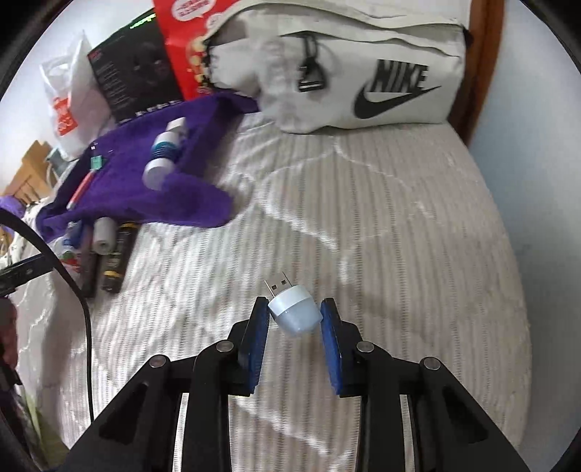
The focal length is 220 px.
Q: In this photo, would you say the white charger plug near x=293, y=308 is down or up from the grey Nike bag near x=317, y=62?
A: down
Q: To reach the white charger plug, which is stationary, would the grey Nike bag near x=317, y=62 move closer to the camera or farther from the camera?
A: closer
